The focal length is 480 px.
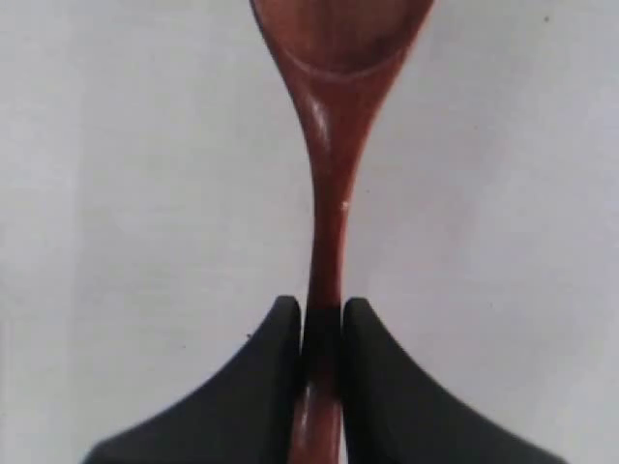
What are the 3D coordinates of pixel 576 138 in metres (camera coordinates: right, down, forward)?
(0.080, -0.022, 0.144)

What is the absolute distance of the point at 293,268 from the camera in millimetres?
143

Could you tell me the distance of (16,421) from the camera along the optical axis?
0.145 metres

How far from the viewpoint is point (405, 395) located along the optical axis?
0.242 feet

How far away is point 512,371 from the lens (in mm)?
175

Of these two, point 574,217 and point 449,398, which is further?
point 574,217

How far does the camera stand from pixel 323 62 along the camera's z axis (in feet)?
0.324

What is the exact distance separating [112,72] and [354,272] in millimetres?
86

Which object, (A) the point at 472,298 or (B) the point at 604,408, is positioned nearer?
(A) the point at 472,298

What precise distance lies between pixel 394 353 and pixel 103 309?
0.089m

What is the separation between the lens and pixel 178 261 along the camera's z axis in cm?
13.6

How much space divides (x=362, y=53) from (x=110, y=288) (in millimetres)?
94

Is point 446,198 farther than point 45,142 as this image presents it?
Yes

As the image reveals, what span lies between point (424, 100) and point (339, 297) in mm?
59

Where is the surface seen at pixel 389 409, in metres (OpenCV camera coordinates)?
(0.012, 0.028, 0.069)

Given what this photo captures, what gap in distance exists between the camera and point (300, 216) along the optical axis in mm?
137

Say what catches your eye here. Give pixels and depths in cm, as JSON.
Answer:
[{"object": "spoon", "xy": [329, 213], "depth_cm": 11.2}]

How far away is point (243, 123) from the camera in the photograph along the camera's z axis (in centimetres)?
12.5
